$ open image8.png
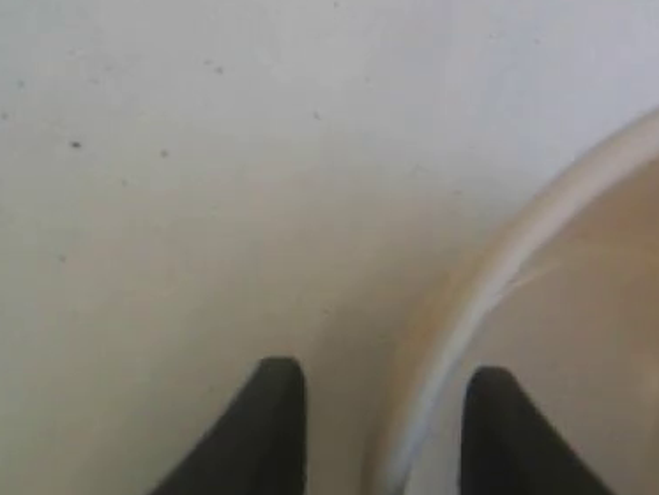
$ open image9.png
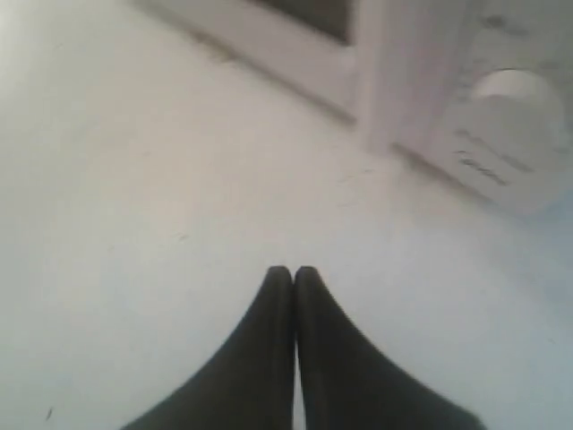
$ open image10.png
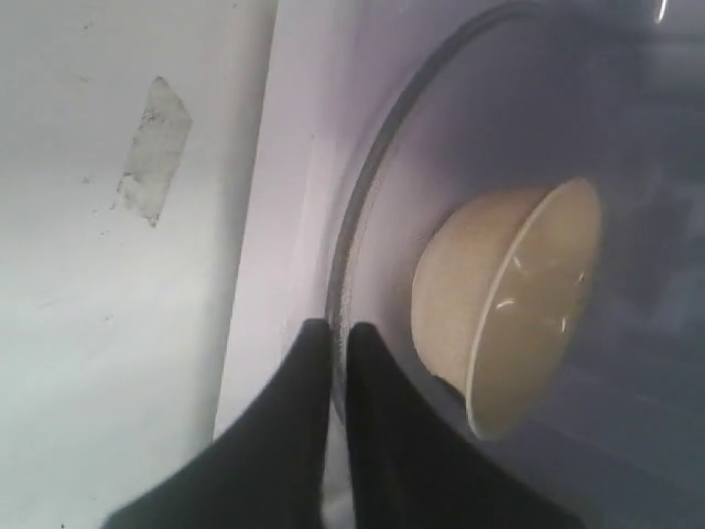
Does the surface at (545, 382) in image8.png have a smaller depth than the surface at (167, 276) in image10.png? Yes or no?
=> yes
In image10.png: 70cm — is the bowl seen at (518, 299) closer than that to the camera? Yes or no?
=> yes
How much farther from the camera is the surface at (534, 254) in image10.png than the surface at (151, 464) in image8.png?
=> 14.5cm
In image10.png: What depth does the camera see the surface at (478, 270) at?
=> 21.6cm
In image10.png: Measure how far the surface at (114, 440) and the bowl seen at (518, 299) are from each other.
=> 20.5cm
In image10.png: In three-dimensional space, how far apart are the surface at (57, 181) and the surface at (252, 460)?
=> 15.0cm
